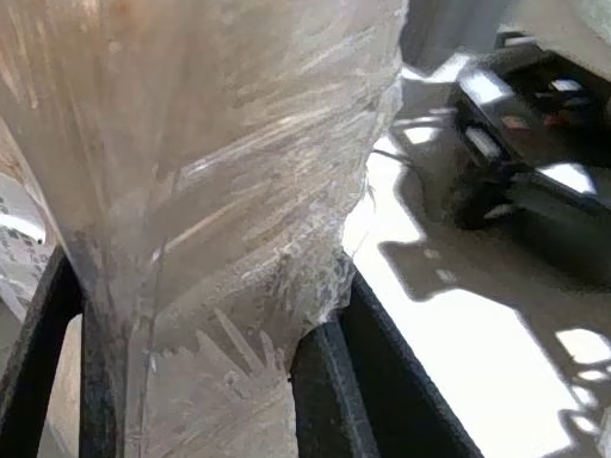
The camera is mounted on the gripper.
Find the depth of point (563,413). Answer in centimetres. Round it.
Around 130 cm.

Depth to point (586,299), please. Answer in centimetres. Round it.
Around 148 cm.

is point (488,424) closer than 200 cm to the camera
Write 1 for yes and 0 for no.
1

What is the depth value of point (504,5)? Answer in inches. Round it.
Around 19 in.

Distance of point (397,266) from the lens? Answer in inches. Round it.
Around 57 in.

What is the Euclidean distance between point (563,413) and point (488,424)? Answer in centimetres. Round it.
Around 13 cm.

